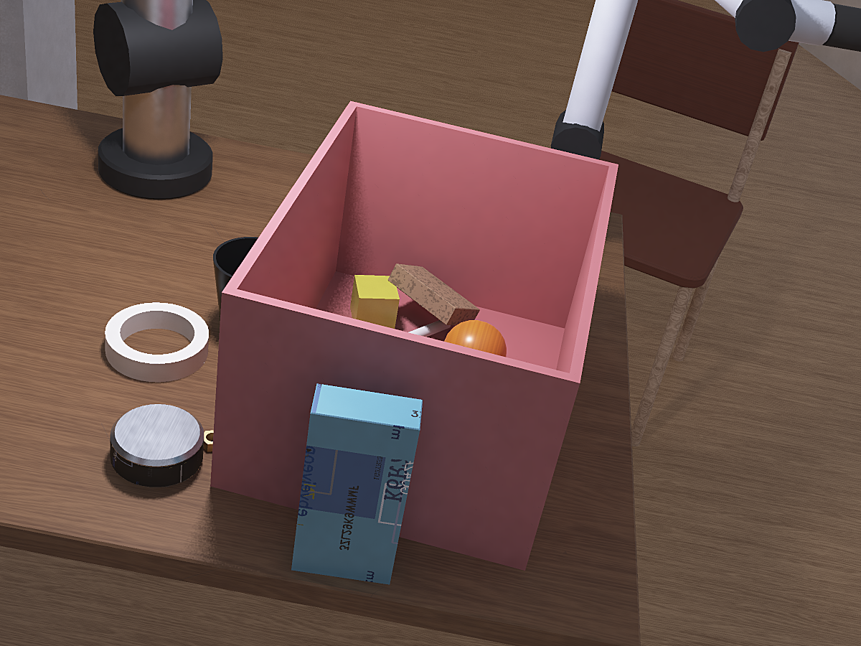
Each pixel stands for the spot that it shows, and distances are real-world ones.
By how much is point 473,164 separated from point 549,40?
338.0 cm

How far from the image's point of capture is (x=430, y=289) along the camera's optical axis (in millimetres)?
1282

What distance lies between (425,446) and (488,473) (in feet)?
0.194

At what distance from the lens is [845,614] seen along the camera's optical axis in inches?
90.27

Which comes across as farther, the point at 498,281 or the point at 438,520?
the point at 498,281

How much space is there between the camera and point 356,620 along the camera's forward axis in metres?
2.096

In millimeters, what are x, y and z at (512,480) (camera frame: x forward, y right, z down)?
(1000, 70, 135)

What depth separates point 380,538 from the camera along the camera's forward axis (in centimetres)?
98.5

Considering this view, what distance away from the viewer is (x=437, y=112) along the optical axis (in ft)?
12.596

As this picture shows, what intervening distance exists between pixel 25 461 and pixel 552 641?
503 mm

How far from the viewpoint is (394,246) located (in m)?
1.359

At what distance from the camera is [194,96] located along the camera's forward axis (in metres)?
3.663

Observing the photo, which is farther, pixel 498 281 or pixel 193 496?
pixel 498 281

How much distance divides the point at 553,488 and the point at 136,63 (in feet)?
2.256

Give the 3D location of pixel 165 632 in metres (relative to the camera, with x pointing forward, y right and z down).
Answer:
(2.013, -0.458, 0.533)

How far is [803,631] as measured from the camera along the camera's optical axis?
224.0 centimetres

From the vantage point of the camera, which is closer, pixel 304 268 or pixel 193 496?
pixel 193 496

